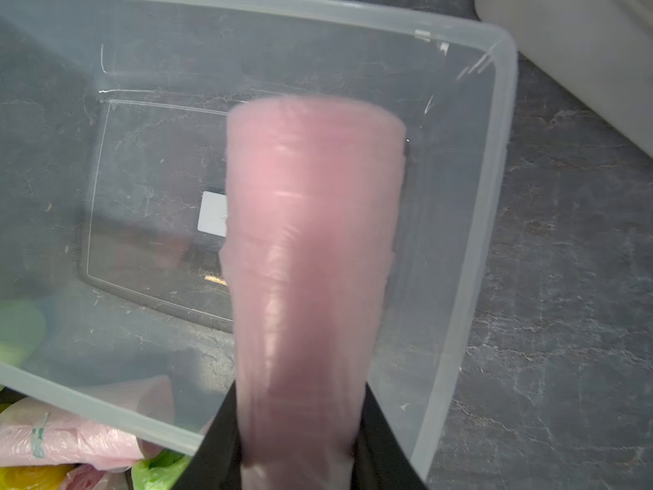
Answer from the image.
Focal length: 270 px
The estimated depth of the roll at (x=314, y=221) from the camera is 5.8 centimeters.
The real-world distance between the spot at pixel (x=568, y=78) and the roll at (x=314, y=221) is approximately 22.6 centimeters.
distance from the spot at pixel (x=155, y=329) to the spot at pixel (x=173, y=273) is roughly 5.0 centimeters
